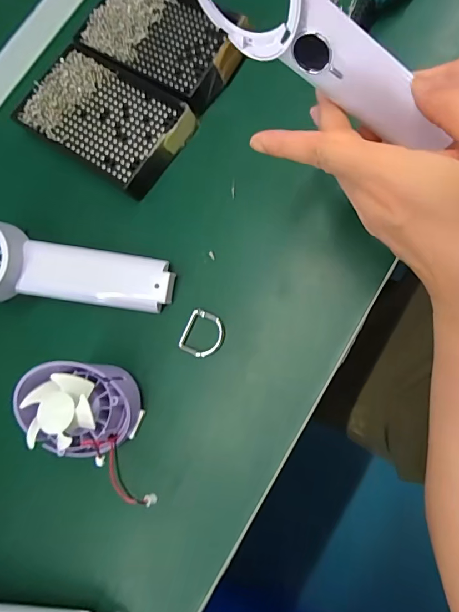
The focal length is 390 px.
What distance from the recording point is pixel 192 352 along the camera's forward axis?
31.6 centimetres

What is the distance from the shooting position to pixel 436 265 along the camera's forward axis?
0.18 m

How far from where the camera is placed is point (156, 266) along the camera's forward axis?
1.061 ft

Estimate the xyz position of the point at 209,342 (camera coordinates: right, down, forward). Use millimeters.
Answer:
(-11, 25, 315)

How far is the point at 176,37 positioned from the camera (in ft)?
1.16

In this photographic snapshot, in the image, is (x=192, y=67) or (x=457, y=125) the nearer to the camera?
(x=457, y=125)

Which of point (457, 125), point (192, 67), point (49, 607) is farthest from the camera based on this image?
point (192, 67)

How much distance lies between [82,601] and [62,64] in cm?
42.5

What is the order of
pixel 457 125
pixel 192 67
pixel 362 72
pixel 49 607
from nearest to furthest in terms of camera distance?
pixel 457 125 < pixel 362 72 < pixel 49 607 < pixel 192 67

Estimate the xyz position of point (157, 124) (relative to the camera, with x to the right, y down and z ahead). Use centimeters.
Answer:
(-5.7, -16.0, 34.5)

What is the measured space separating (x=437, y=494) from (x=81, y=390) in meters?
0.24

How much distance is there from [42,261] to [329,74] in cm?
25.0

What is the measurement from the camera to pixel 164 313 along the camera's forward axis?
0.33 meters

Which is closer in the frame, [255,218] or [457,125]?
[457,125]

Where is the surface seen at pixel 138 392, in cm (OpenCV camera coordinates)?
(-6.2, 6.1, 32.1)

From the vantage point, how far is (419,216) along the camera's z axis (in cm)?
16.6

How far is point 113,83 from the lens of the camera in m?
0.36

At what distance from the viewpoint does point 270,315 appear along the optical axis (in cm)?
30.6

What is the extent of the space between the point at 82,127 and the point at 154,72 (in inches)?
3.12

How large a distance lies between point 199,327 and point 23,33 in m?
0.37

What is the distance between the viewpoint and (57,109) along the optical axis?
37.1 centimetres

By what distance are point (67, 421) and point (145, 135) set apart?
23.1 centimetres
